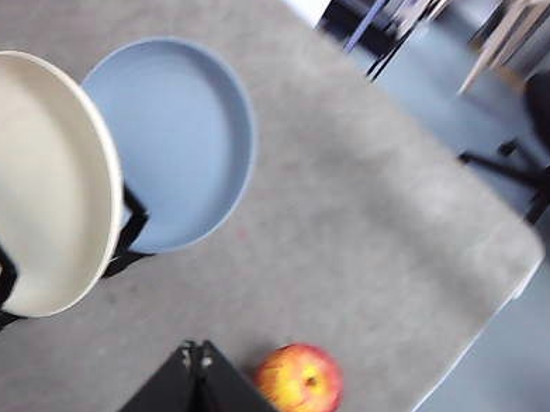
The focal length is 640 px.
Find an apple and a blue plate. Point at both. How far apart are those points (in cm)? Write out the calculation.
Apple: at (300, 377), depth ≈ 55.2 cm
Blue plate: at (175, 107), depth ≈ 59.7 cm
Difference in the image plane ≈ 26.6 cm
Depth difference = 59.7 - 55.2 = 4.5 cm
Total distance = √(difference in the image plane² + depth difference²) = √(26.6² + 4.5²) = 27.0 cm
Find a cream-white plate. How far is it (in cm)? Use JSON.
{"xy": [21, 141], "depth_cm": 50.2}
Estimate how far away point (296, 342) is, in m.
0.643
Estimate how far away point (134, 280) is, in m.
0.613
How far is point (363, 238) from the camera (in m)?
0.779
